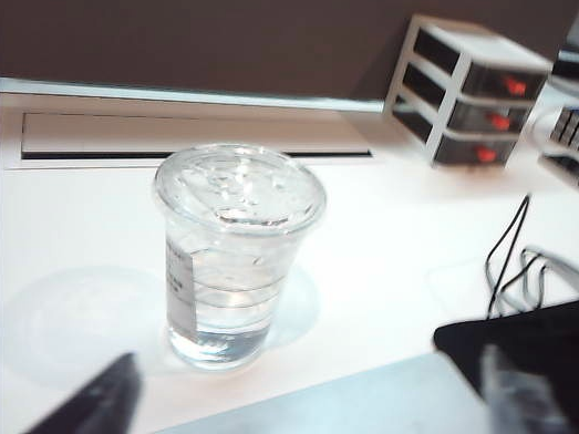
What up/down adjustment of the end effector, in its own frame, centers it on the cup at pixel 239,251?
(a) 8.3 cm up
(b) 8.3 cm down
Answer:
b
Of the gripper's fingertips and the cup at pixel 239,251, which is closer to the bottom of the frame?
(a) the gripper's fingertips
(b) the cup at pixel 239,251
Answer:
a
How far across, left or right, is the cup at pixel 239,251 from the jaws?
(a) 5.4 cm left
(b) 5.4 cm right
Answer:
a
